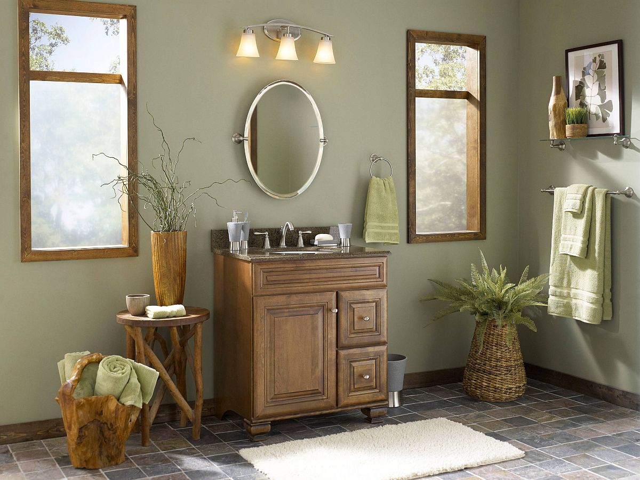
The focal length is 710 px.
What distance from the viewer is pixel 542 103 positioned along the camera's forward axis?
4191 millimetres

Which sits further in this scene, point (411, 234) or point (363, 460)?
point (411, 234)

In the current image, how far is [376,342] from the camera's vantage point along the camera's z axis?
136 inches

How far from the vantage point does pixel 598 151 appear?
3846 millimetres

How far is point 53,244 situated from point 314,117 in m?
1.48

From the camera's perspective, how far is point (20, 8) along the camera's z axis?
316cm

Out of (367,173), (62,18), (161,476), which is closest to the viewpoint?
(161,476)

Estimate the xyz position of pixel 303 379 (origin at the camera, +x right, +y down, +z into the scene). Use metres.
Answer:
(-0.08, 0.65, 3.29)

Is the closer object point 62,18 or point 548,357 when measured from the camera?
point 62,18

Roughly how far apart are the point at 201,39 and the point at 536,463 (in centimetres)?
252

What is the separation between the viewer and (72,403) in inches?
112

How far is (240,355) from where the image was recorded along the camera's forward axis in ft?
10.8

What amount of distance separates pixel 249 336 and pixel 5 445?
4.02 feet

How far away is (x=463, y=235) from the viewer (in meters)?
4.23

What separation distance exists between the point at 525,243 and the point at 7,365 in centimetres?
299

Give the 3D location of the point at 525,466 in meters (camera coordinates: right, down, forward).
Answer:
(0.85, 0.94, 2.92)

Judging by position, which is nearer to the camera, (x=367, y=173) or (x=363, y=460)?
(x=363, y=460)

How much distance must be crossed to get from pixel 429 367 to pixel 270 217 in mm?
1360

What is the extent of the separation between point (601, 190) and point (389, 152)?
115 cm

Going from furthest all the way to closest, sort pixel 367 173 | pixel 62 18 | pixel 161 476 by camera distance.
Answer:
1. pixel 367 173
2. pixel 62 18
3. pixel 161 476

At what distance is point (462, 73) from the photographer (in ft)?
14.0

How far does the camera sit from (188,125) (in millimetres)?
3525

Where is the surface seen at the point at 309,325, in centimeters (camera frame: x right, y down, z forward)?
(-5, 40, 329)
